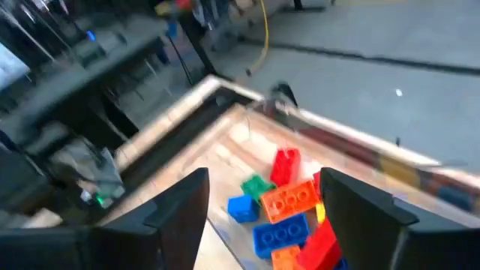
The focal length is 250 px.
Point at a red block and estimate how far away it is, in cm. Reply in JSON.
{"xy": [286, 168], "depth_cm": 33.5}
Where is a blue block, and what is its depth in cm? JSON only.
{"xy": [286, 233], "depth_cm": 27.3}
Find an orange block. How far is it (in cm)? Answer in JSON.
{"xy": [292, 199], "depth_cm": 28.8}
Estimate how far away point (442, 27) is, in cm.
182.3
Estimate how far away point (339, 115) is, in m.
1.613
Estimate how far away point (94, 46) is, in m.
0.802
